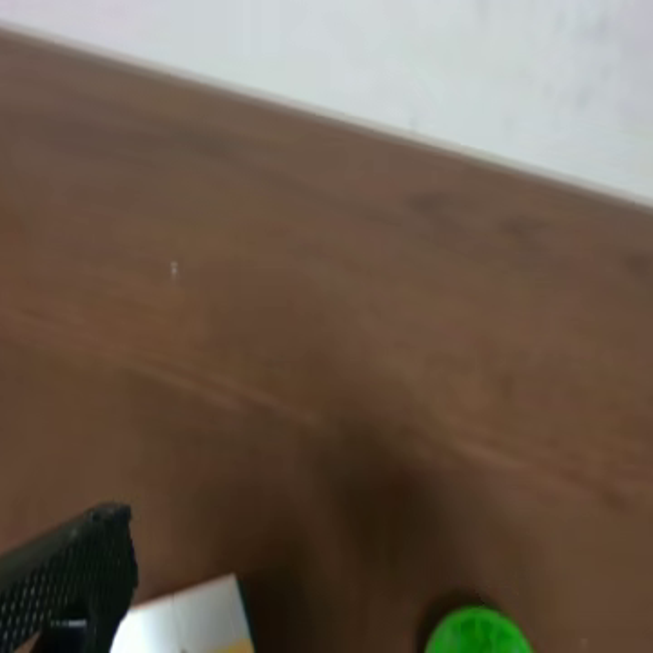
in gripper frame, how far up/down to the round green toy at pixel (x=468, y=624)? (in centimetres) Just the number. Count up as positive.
-17.1
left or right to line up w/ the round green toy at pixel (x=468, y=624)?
right
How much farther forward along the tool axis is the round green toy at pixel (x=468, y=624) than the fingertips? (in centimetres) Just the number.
11.2
